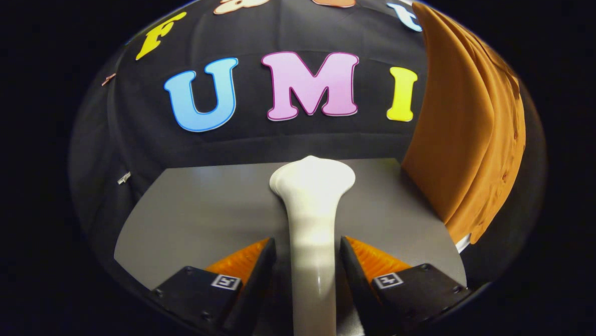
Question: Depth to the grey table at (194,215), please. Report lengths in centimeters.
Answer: 19.5 centimeters.

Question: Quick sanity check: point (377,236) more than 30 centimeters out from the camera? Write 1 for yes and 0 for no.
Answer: 0

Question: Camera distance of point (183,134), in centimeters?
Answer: 56.9 centimeters.

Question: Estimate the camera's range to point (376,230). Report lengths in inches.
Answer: 6.4 inches.

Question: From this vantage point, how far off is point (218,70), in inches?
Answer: 17.7 inches.

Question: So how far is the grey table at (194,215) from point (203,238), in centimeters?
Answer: 4.9 centimeters.

